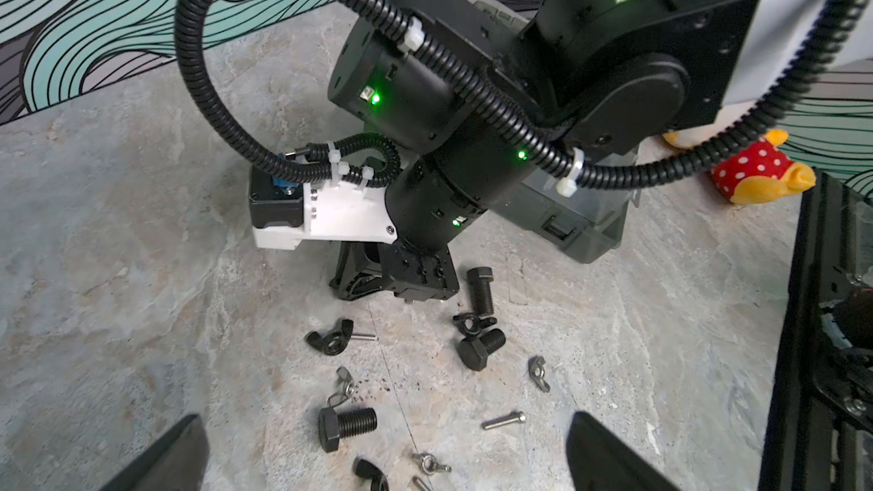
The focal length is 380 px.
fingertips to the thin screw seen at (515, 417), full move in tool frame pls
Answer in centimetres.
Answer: right by 10.3, down by 18.8 and forward by 13.8
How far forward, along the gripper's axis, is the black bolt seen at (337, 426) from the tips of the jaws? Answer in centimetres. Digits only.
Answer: 10.9
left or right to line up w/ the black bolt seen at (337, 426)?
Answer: left
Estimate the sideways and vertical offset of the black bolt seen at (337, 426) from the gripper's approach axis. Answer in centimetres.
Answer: left by 3.6 and down by 15.7
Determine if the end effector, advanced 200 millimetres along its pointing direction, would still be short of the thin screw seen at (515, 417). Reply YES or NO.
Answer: NO.
